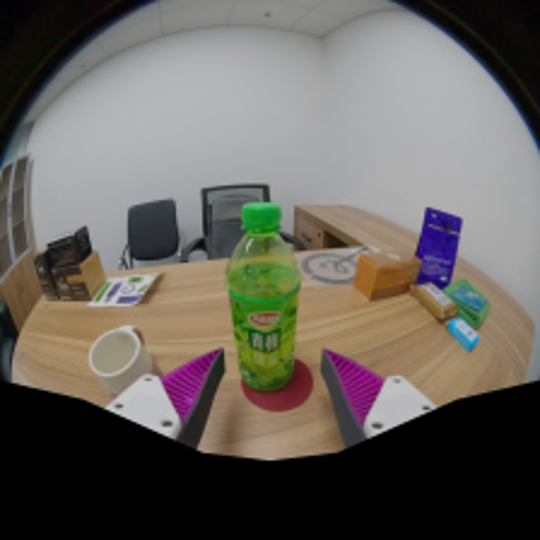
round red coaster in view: Yes.
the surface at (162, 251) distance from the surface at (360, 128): 158 centimetres.
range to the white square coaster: Not in view.
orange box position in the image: (384, 276)
